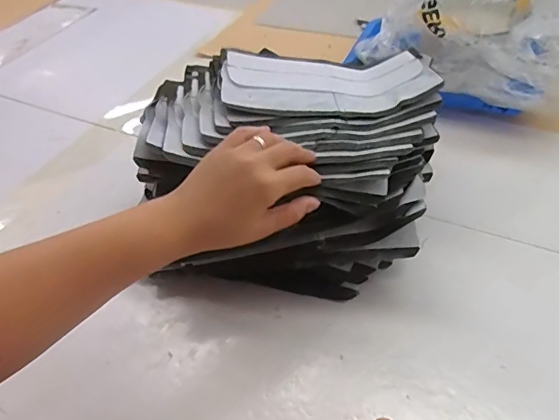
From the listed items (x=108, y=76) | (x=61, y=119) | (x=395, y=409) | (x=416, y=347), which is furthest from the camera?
(x=108, y=76)

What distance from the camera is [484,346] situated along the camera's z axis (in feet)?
1.403

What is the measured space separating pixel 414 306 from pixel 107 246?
0.289 m

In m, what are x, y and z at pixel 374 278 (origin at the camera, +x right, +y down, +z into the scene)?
(0.095, 0.069, 0.473)

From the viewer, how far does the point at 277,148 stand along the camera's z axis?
370mm

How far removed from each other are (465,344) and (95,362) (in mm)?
337

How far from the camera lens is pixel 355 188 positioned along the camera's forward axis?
0.412 m

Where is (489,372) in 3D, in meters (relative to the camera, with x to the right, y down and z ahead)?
(0.182, 0.141, 0.407)

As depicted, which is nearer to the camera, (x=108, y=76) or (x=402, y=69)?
(x=402, y=69)

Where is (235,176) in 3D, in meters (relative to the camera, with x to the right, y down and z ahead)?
(-0.033, -0.025, 0.350)

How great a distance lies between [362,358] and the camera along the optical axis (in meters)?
0.417

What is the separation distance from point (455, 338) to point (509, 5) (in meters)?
0.484

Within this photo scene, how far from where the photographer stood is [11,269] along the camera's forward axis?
300 mm

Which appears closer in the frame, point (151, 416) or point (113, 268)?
point (113, 268)

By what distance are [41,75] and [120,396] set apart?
0.780 meters

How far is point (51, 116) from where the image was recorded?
0.752m

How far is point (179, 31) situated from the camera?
3.394 ft

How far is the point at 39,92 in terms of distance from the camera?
0.964 m

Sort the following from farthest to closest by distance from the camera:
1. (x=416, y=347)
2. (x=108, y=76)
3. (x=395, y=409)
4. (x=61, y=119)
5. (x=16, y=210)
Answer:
1. (x=108, y=76)
2. (x=61, y=119)
3. (x=16, y=210)
4. (x=416, y=347)
5. (x=395, y=409)

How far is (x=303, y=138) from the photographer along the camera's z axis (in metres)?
0.441

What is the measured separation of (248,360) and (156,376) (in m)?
0.082

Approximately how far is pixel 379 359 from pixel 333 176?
0.545 feet
